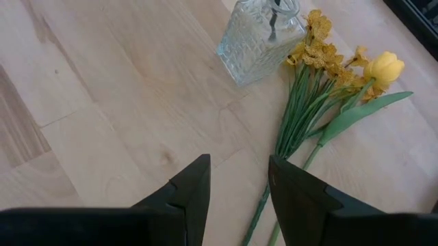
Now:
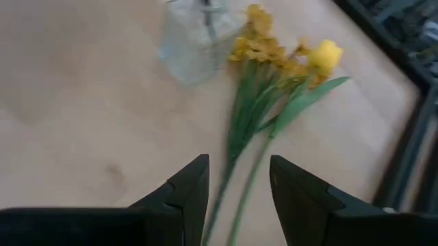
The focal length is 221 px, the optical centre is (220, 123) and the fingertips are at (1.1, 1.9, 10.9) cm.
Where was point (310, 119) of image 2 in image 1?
[361, 132]
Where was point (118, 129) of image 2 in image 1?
[173, 119]
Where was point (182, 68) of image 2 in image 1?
[238, 67]
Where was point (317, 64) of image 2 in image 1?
[374, 76]
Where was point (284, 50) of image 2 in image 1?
[342, 59]
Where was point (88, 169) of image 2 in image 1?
[144, 152]
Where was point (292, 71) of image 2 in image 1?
[347, 81]
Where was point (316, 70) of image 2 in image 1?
[372, 82]
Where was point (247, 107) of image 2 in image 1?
[298, 113]
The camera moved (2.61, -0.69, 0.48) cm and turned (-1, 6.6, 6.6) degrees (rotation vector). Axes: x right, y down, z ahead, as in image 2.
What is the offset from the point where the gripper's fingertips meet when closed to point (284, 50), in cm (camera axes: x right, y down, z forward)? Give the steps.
Same point in image 1: (342, 59)
Lens distortion: small
With the camera's turn undone = (342, 59) rotated by (1, -6.6, -6.6) degrees = (303, 47)
Disparity in x = 303 - 284 = 19 px
Pixels from centre = 303 - 220 = 83 px
Depth = (focal length · move right - pixels from centre · move ahead) / disparity = (221 · 2.61 - 83 · 0.48) / 19 = (576.81 - 39.84) / 19 = 536.97 / 19 = 28.3 cm
Right of the camera = (x - centre x) · depth / focal length = (284 - 220) · 28.3 / 221 = 8.2 cm
Down from the camera = (y - centre y) · depth / focal length = (50 - 123) · 28.3 / 221 = -9.3 cm
Offset = (right, down, depth) - fingertips = (8.2, -9.3, 28.3) - (1.1, 1.9, 10.9) = (7.1, -11.2, 17.4) cm
Would closing now pinch that exact spot? no
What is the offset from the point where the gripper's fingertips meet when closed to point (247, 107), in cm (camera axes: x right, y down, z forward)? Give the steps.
Same point in image 1: (298, 113)
Lens distortion: small
With the camera's turn undone = (298, 113) rotated by (1, -6.6, -6.6) degrees = (269, 102)
Disparity in x = 269 - 247 = 22 px
Pixels from centre = 269 - 220 = 49 px
Depth = (focal length · move right - pixels from centre · move ahead) / disparity = (221 · 2.61 - 49 · 0.48) / 22 = (576.81 - 23.52) / 22 = 553.29 / 22 = 25.1 cm
Right of the camera = (x - centre x) · depth / focal length = (247 - 220) · 25.1 / 221 = 3.1 cm
Down from the camera = (y - centre y) · depth / focal length = (107 - 123) · 25.1 / 221 = -1.8 cm
Offset = (right, down, depth) - fingertips = (3.1, -1.8, 25.1) - (1.1, 1.9, 10.9) = (2.0, -3.7, 14.2) cm
Would closing now pinch that exact spot? no
